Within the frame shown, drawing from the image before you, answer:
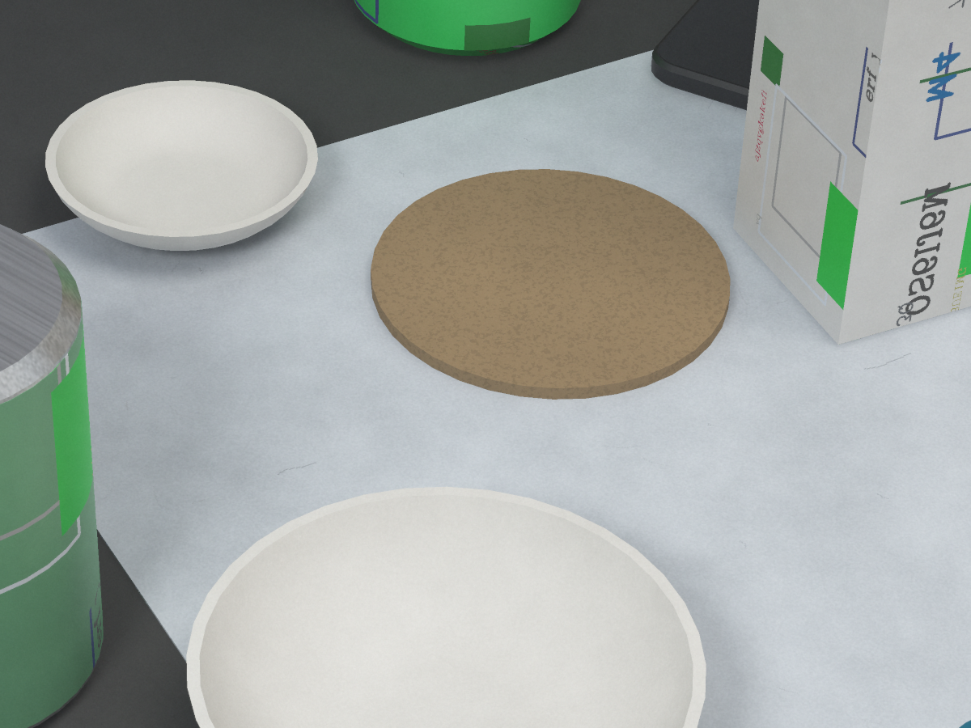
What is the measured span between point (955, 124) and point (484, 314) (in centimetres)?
14.2

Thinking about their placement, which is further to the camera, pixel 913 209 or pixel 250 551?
pixel 913 209

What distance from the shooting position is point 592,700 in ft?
2.248

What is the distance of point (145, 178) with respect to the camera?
85.0cm

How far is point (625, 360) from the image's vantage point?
2.596ft

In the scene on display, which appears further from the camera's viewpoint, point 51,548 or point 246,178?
point 246,178

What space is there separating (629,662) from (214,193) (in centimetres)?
23.2

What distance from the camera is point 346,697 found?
687 millimetres

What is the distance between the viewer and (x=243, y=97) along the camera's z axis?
2.826ft

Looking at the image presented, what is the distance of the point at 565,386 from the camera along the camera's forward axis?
2.564 ft

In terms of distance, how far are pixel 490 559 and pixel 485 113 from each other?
22.3 centimetres

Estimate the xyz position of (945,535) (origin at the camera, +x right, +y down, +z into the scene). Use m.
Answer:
(0.121, 0.045, 0.746)

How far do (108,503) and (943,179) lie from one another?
0.801 ft

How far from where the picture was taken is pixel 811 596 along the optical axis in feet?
2.383

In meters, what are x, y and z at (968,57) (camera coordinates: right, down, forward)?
(0.129, -0.082, 0.759)

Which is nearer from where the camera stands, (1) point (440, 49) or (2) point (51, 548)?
(2) point (51, 548)

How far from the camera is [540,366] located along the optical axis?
788 millimetres
